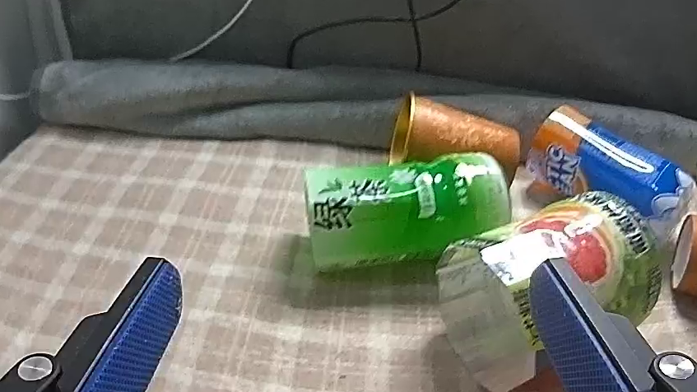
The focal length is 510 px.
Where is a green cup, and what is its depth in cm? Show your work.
Location: (367, 216)
Endpoints: (307, 221), (509, 201)
Apparent size = sqrt((509 - 307)^2 + (221 - 201)^2) = 203 px
Real size ≈ 11.5 cm
Depth = focal length * real size / apparent size = 510 * 11.5 / 203 = 28.9 cm
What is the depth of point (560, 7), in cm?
39.5
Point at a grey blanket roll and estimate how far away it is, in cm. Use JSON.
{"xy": [573, 7], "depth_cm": 39.4}
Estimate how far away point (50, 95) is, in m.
0.384
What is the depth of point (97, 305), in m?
0.248
